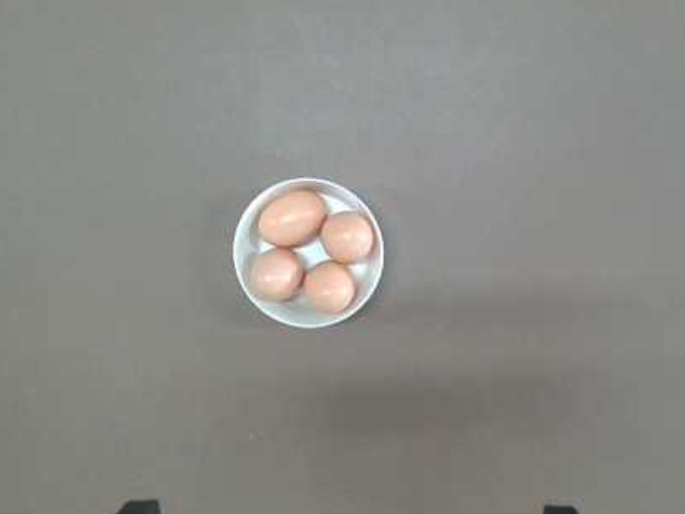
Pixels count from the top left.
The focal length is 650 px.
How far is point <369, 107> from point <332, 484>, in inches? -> The distance is about 13.3 inches.
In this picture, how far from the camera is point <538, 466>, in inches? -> It's about 22.5 inches away.
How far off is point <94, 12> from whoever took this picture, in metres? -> Around 0.555 metres.
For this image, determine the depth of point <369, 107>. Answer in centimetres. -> Estimated at 54.6 centimetres.
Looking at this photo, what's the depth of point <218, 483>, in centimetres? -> Close to 59.8 centimetres.
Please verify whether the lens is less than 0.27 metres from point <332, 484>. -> No.
